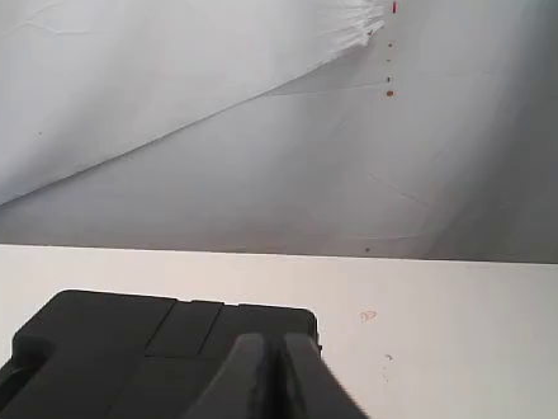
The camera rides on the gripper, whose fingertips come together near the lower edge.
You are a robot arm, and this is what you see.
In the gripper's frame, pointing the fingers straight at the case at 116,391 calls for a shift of 9.2 cm left and 15.4 cm down.
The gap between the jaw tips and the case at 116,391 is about 29.5 cm.
